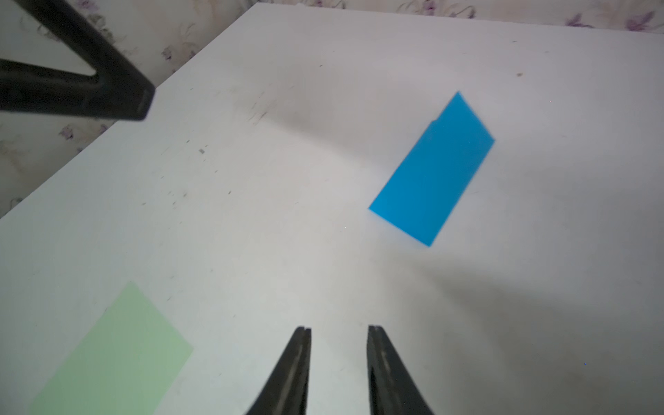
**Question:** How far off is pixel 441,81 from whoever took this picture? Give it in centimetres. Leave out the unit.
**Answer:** 27.2

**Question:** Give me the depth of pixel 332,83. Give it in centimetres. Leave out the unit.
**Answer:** 32.3

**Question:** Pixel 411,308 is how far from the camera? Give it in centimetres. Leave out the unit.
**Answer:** 17.0

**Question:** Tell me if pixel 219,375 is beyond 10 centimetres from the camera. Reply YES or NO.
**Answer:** YES

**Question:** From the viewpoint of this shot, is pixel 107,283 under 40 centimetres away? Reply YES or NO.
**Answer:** YES

